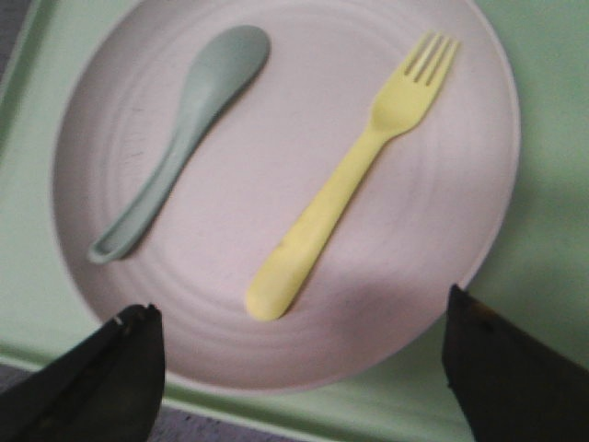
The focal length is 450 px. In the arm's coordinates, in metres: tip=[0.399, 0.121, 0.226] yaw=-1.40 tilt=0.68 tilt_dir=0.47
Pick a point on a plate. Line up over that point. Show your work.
Plate: at (276, 340)
Spot straight below the gripper: (349, 336)
Offset right in the picture ≈ -0.036 m
Offset up in the picture ≈ -0.001 m
Picture right, in the arm's axes = (cos(yaw), sin(yaw)) = (cos(-1.40), sin(-1.40)) = (0.170, -0.985)
Picture up, in the arm's axes = (-sin(yaw), cos(yaw)) = (0.985, 0.170)
Move = offset right · picture right + offset up · picture up = -0.036 · (0.170, -0.985) + (-0.001) · (0.985, 0.170) = (-0.007, 0.035) m
Goal = tip + move = (0.399, 0.121) + (-0.007, 0.035) = (0.392, 0.156) m
Distance to move = √((-0.007)² + 0.035²) = 0.036 m
Lined up before moving (within 0.02 m)? 0.036 ≥ 0.02, so no
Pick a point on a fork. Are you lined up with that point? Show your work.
Fork: at (354, 176)
Spot straight below the gripper: (349, 336)
Offset right in the picture ≈ 0.006 m
Offset up in the picture ≈ 0.075 m
Picture right, in the arm's axes = (cos(yaw), sin(yaw)) = (cos(-1.40), sin(-1.40)) = (0.170, -0.985)
Picture up, in the arm's axes = (-sin(yaw), cos(yaw)) = (0.985, 0.170)
Move = offset right · picture right + offset up · picture up = 0.006 · (0.170, -0.985) + 0.075 · (0.985, 0.170) = (0.075, 0.007) m
Goal = tip + move = (0.399, 0.121) + (0.075, 0.007) = (0.474, 0.128) m
Distance to move = √(0.075² + 0.007²) = 0.075 m
Lined up (within 0.02 m)? 0.075 ≥ 0.02, so no
